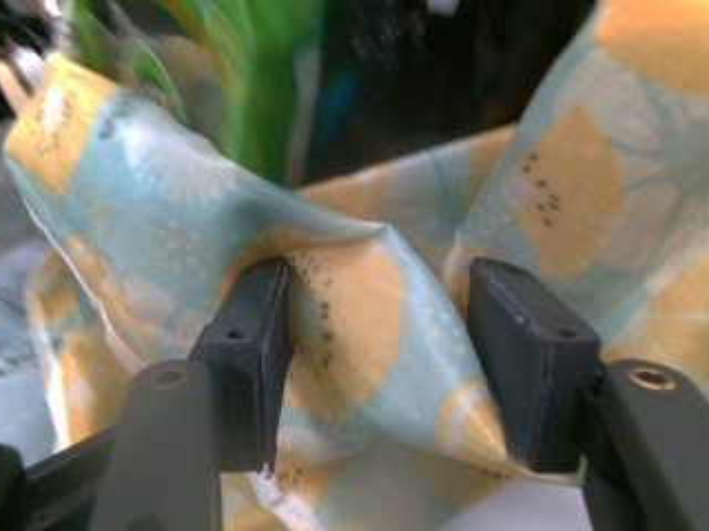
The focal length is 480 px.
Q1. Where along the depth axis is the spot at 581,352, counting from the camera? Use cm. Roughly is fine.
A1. 7 centimetres.

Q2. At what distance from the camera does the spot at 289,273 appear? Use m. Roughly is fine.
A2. 0.10 metres.

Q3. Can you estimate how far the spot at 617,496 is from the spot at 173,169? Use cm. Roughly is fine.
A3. 9 centimetres.

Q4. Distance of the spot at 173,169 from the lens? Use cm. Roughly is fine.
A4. 9 centimetres.

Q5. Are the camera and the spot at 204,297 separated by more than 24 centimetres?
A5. No.

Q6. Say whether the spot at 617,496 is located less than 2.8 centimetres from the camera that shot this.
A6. No.

